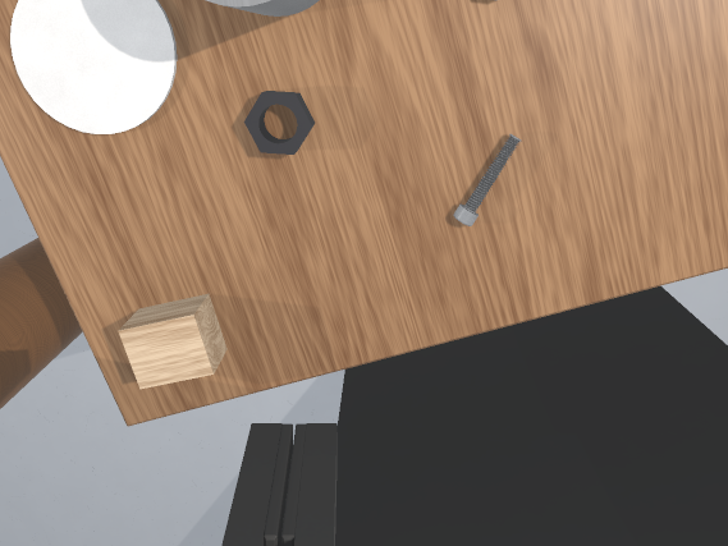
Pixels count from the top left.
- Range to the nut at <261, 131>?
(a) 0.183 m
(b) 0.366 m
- b
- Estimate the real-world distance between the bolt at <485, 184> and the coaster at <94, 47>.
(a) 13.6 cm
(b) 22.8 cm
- b
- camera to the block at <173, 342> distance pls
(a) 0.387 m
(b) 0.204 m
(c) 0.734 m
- a
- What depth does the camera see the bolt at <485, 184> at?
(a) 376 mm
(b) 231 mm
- a
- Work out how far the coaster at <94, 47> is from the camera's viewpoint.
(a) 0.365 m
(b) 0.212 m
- a
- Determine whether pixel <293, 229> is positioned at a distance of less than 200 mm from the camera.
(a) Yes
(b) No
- b
